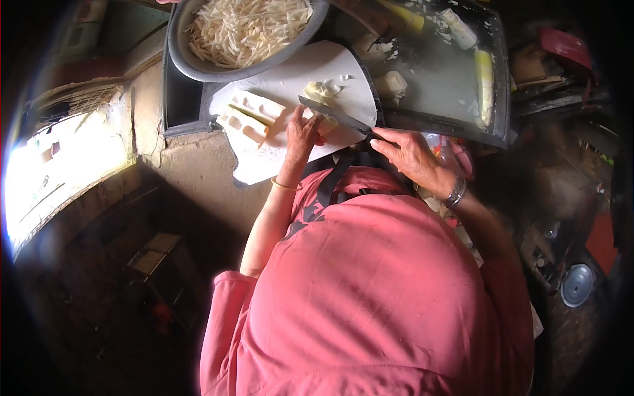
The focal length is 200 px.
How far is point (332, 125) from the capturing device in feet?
1.331

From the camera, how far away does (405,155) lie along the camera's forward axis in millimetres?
303

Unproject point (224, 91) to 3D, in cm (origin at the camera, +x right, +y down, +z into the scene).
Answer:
(-24.7, -28.0, 42.1)

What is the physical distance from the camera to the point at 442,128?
1.401 feet

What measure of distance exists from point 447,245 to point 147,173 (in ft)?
7.179

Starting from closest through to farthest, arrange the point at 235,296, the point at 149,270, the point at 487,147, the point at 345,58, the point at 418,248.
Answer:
1. the point at 418,248
2. the point at 235,296
3. the point at 345,58
4. the point at 487,147
5. the point at 149,270

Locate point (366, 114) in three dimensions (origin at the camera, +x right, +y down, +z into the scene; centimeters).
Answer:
(10.6, -19.8, 42.6)

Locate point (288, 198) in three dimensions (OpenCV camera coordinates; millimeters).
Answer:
(-56, -4, 359)

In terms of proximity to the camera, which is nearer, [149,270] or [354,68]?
[354,68]

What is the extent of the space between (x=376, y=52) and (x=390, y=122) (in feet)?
0.665

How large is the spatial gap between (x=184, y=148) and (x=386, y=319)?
1.668m

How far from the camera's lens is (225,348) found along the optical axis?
166mm

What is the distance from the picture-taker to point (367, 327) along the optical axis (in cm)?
12.9

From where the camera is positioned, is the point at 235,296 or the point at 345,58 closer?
the point at 235,296

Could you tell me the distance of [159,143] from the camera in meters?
1.267

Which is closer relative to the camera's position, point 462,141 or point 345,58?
point 345,58

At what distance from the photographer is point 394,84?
1.442ft

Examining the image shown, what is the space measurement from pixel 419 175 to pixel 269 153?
33.9 centimetres

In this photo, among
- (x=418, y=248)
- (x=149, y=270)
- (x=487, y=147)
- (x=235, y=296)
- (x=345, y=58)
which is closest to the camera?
(x=418, y=248)

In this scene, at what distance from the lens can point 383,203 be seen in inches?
9.57

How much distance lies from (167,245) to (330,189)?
5.777 feet

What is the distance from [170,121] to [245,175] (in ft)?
1.071

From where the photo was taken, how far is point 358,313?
0.452 feet
